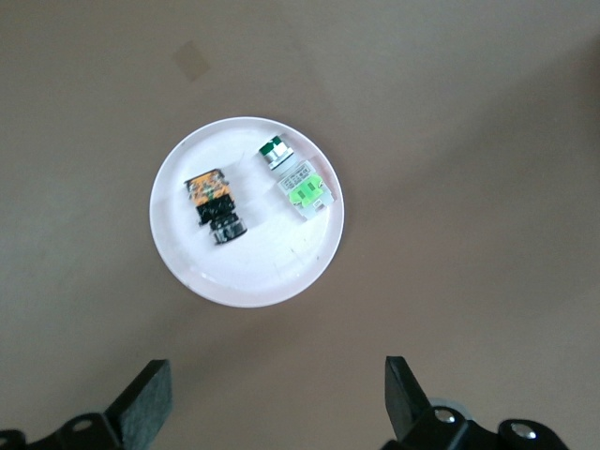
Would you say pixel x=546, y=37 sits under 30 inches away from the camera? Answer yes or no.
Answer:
Yes
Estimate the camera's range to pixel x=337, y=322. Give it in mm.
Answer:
399 millimeters
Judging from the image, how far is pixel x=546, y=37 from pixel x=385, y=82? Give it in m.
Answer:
0.173 meters
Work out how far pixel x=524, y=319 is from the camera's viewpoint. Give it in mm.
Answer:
427 millimeters
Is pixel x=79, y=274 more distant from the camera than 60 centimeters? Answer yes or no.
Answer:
No
